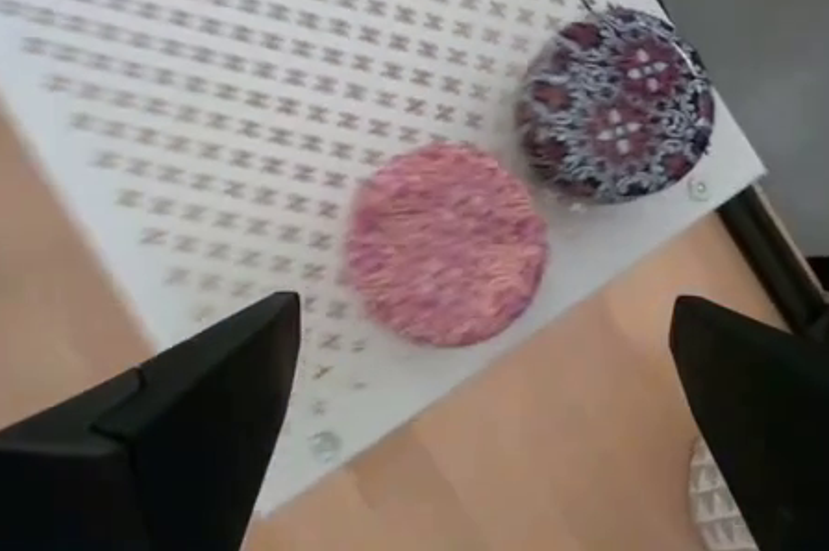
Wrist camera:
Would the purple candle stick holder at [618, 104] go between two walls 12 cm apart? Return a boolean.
True
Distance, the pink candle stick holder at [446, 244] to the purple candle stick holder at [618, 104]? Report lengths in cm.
Approximately 7.0 cm
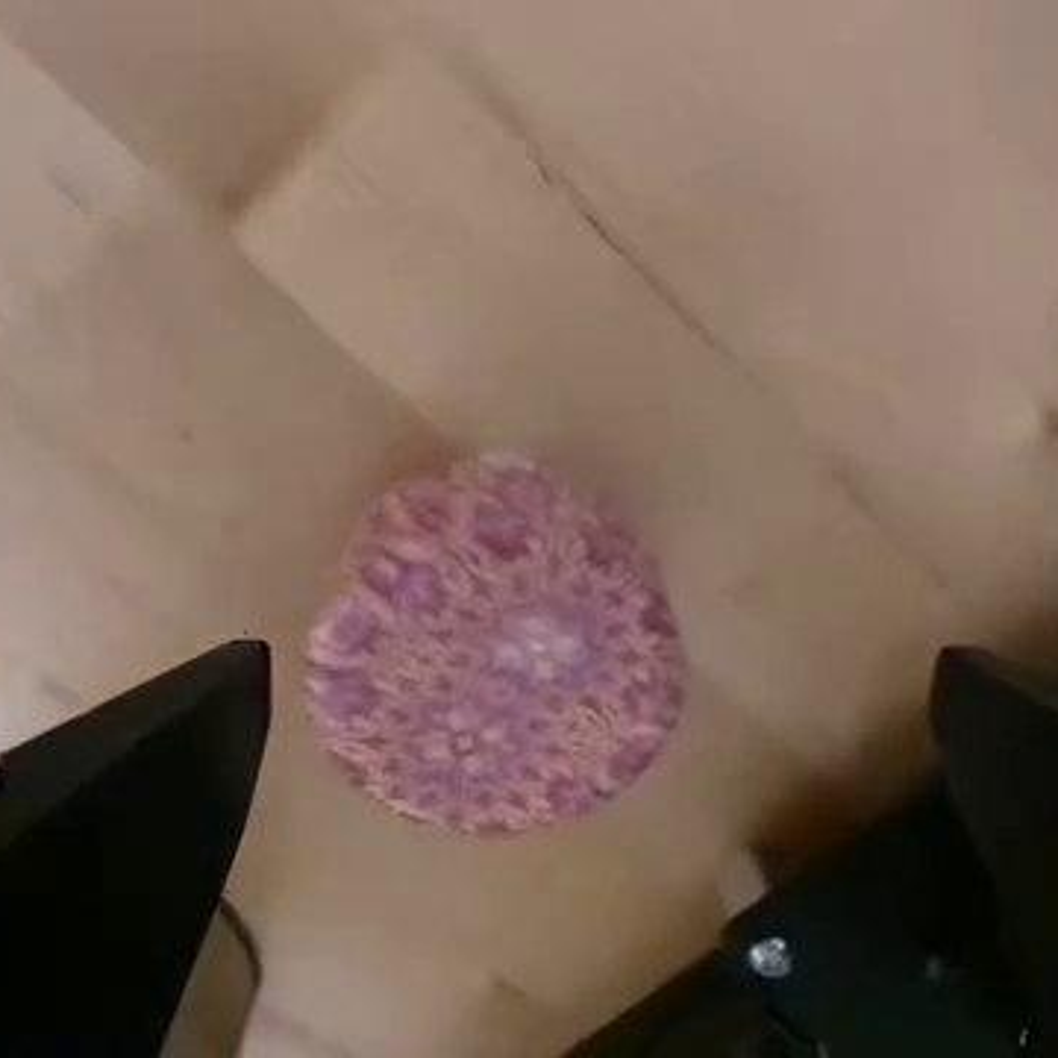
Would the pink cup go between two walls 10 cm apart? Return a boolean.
True
